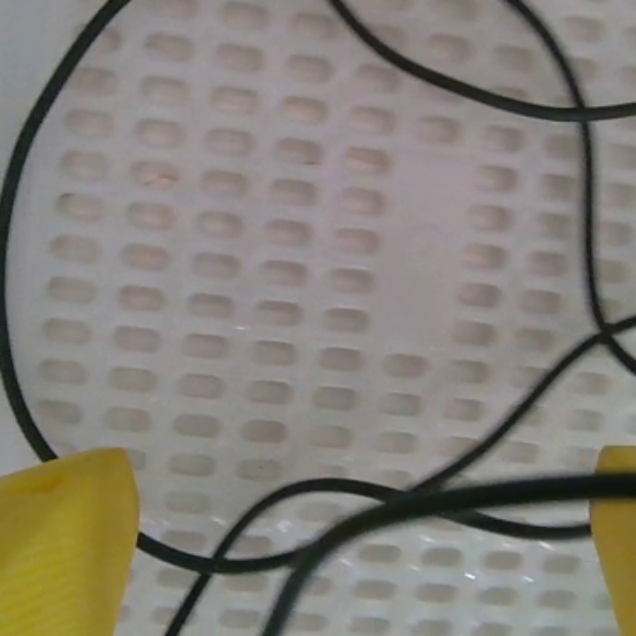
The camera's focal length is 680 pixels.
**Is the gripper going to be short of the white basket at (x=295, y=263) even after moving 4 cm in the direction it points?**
yes

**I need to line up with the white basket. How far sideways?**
left by 1.5 cm

